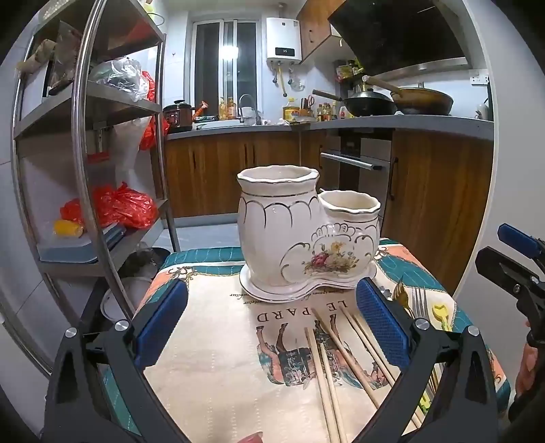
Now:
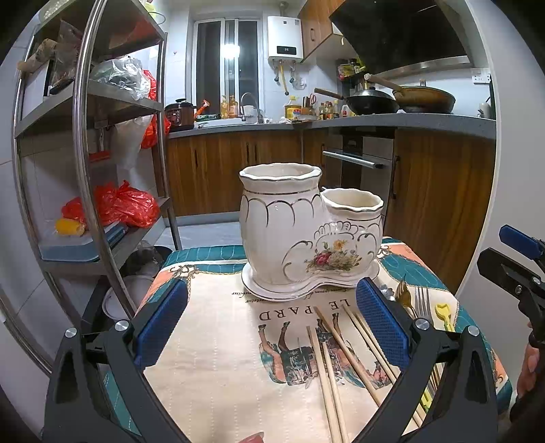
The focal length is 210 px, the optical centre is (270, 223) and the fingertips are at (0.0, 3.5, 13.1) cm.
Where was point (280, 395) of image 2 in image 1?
[278, 396]
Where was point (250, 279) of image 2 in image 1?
[248, 281]
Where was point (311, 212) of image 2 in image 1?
[309, 214]
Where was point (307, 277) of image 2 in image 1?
[305, 279]
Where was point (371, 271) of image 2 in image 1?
[368, 272]
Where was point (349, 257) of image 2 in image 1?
[346, 259]
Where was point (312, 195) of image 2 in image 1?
[309, 198]
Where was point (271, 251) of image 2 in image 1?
[269, 253]
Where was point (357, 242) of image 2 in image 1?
[354, 244]
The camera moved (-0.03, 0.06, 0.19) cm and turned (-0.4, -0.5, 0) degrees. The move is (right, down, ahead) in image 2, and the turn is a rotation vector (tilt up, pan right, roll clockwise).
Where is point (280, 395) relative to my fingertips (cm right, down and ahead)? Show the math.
In image 1: (278, 396)
Lens distortion: too large to triangulate
Depth ≈ 13.1 cm
Right of the camera ≈ 0.8 cm
Down from the camera ≈ 14.3 cm
Offset = (right, down, depth) - fingertips = (0.8, 14.3, 13.1) - (0.0, 3.5, 13.1) = (0.8, 10.8, 0.0) cm
Between the fingers? no
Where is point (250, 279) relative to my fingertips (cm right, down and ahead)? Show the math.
In image 1: (248, 281)
Lens distortion: small
With the camera's turn undone = (248, 281) rotated by (0.4, 0.5, 0) degrees = (250, 279)
Disparity in x = 250 - 250 = 0 px, too small to triangulate
Depth ≈ 25.0 cm
Right of the camera ≈ -2.4 cm
Down from the camera ≈ 6.9 cm
Offset = (right, down, depth) - fingertips = (-2.4, 6.9, 25.0) - (0.0, 3.5, 13.1) = (-2.4, 3.4, 11.9) cm
Between the fingers? no
